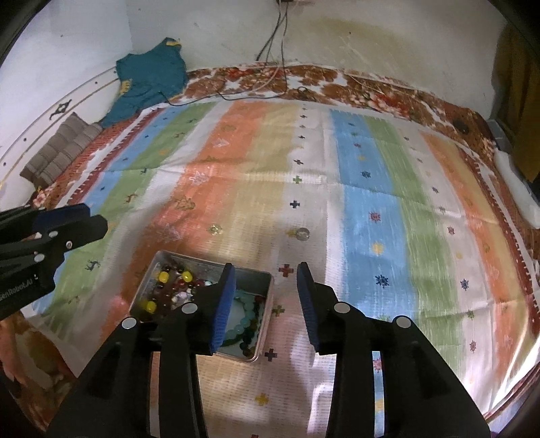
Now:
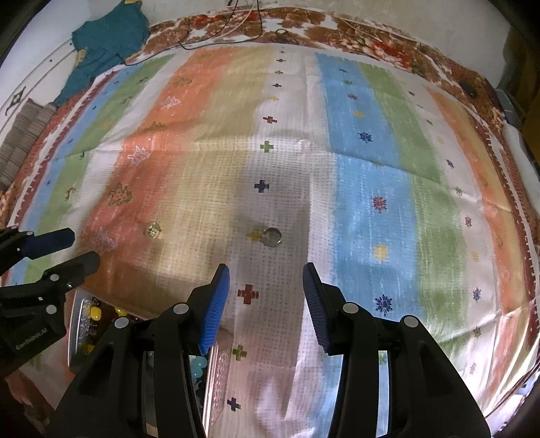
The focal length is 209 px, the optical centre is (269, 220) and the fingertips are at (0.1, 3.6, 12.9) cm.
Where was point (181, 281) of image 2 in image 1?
[237, 261]
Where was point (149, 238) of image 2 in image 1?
[211, 233]
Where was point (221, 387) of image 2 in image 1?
[264, 335]
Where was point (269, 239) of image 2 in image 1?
[301, 236]
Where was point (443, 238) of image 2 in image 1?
[428, 241]
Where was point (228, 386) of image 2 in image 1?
[268, 336]
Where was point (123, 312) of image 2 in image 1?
[190, 278]
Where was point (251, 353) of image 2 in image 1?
[288, 309]
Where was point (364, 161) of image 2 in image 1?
[364, 189]
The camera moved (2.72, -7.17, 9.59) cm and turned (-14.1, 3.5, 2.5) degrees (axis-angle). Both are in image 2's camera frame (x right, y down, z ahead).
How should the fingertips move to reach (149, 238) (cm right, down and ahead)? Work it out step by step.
In image 1: (211, 233)
Lens distortion: large, but it mostly cancels out here
Without the rotation = (211, 233) rotated by (14.1, -3.5, -2.5) degrees = (196, 184)
Shift in y = 184 − 238 = -54 px
Pixels from centre = 184 − 220 = -36 px
Depth = (focal length × move down − pixels from centre × move ahead) ÷ shift = (209 × (-7.17) − (-36) × 9.59) ÷ (-54) = (-1498.53 − (-345.24)) ÷ (-54) = -1153.29 ÷ (-54) = 21.4 cm
Right of the camera ≈ -14.0 cm
Down from the camera ≈ 2.1 cm
From the fingertips = (right, down, depth) − fingertips = (-14.0, 2.1, 21.4) − (0.1, 3.6, 12.9) = (-14.1, -1.5, 8.5) cm
Between the fingers? no
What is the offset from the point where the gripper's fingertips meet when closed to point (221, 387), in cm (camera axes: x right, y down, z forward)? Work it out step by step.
In image 1: (264, 335)
Lens distortion: too large to triangulate
Depth by eye ≈ 13.6 cm
Right of the camera ≈ -4.2 cm
Down from the camera ≈ 14.8 cm
From the fingertips = (right, down, depth) − fingertips = (-4.2, 14.8, 13.6) − (0.1, 3.6, 12.9) = (-4.3, 11.2, 0.7) cm
Between the fingers? no
